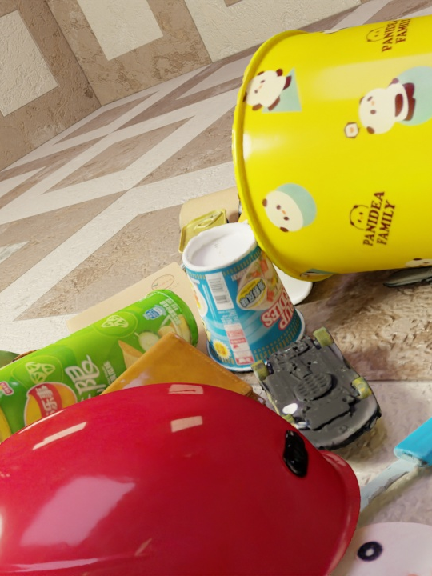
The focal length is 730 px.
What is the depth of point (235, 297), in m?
0.62
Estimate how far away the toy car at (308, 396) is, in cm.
55.3
